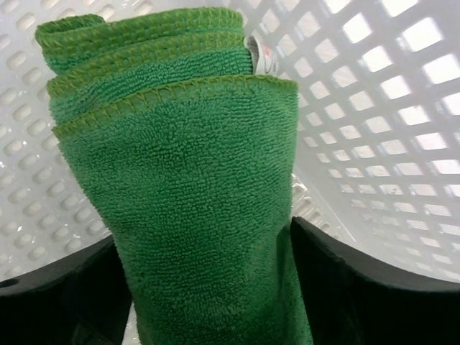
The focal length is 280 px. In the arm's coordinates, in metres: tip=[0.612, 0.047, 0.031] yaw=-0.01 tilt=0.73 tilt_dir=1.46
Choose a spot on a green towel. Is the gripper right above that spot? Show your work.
Green towel: pixel (180, 208)
Going straight down, the gripper lands at: (219, 221)
Offset right in the picture ≈ -0.014 m
Offset up in the picture ≈ 0.022 m
Picture right, in the arm's axes = (cos(yaw), sin(yaw)) = (cos(-0.01), sin(-0.01)) = (1.000, -0.010)
Picture up, in the arm's axes = (-sin(yaw), cos(yaw)) = (0.010, 1.000)
Move = offset right * picture right + offset up * picture up = -0.014 * (1.000, -0.010) + 0.022 * (0.010, 1.000) = (-0.014, 0.022) m
Target = tip + move = (0.612, 0.047) + (-0.014, 0.022) = (0.598, 0.069) m
Length of the move = sqrt((-0.014)^2 + 0.022^2) = 0.026 m
Lined up (within 0.02 m)? 0.026 >= 0.02, so no
